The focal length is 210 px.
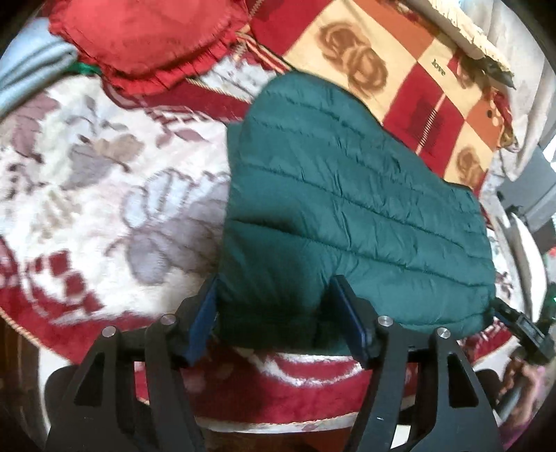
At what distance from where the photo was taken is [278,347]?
118 millimetres

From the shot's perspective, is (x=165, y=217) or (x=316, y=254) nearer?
(x=316, y=254)

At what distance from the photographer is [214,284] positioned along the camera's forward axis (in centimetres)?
10.8

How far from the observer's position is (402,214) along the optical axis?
15.8 centimetres

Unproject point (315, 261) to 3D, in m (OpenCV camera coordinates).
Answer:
(0.024, 0.020, 0.124)

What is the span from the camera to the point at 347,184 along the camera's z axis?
15.0 centimetres

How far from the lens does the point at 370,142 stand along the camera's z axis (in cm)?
18.2

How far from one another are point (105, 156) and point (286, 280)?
275mm

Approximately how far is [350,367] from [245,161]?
0.692ft

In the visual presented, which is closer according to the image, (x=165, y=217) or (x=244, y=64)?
(x=165, y=217)

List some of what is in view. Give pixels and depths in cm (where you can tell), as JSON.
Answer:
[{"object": "plush floral blanket", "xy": [87, 181]}, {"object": "green quilted jacket", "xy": [348, 209], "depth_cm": 14.3}, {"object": "checked bedcover", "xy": [382, 70], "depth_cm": 36.7}, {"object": "red frilled cushion", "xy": [139, 35]}]

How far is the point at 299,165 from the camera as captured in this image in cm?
14.4

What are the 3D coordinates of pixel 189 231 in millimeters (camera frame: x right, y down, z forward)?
(-76, 3, 182)

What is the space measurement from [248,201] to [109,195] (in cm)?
16.8

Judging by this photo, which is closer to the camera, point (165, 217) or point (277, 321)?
point (277, 321)

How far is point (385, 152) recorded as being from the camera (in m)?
0.19

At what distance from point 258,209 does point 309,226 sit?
3.3 centimetres

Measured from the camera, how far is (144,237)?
168 millimetres
